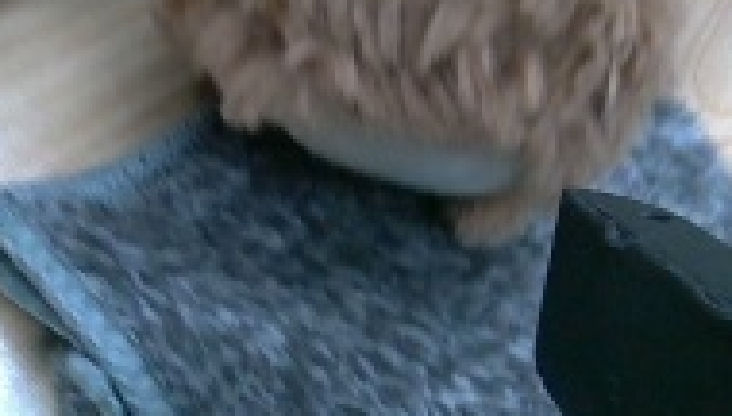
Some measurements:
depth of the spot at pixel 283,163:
14.8 centimeters
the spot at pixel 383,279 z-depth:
14.4 centimeters
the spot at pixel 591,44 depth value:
12.7 centimeters
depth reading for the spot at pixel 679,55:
23.6 centimeters
